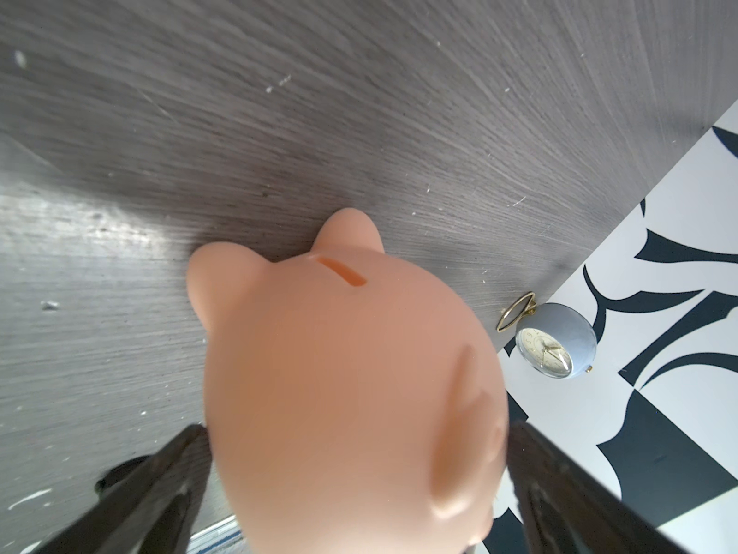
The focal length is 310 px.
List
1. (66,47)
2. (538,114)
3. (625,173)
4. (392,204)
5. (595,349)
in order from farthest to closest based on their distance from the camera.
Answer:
(595,349), (625,173), (538,114), (392,204), (66,47)

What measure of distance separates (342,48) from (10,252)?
0.11m

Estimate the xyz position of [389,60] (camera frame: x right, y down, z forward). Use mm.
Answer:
(7, -73, 110)

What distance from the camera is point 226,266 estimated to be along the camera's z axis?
10.4cm

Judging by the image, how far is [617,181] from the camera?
0.34 metres

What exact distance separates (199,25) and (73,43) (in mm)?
28

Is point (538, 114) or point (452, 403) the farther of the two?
point (538, 114)

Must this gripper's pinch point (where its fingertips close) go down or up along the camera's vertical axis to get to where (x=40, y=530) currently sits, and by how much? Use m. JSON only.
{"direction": "down", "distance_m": 0.085}

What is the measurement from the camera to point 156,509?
0.07 m

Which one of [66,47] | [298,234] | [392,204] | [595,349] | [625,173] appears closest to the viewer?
[66,47]

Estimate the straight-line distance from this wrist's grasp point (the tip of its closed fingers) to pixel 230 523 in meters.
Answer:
0.35

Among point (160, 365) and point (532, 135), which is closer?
point (160, 365)

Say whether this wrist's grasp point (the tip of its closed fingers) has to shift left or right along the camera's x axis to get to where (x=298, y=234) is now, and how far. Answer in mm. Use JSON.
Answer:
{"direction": "left", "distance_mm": 26}

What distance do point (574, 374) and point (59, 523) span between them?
0.49 meters

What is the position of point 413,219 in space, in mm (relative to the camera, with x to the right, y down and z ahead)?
(25, -31, 178)

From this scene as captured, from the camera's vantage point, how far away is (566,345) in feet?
1.27

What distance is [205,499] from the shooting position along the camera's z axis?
266 millimetres

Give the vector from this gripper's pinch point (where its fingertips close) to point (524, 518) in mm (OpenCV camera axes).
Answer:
(48, 16, -5)

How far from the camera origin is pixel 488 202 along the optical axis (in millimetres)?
214

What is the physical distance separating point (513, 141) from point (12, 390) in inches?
10.07

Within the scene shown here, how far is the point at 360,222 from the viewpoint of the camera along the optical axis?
5.18 inches

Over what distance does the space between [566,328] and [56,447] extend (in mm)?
460

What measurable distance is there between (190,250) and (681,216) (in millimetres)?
644

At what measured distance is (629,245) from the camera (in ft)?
1.71

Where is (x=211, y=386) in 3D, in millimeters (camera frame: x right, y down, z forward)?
(-46, 30, 88)

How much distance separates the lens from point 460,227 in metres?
0.21

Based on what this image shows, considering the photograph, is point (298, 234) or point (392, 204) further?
point (392, 204)
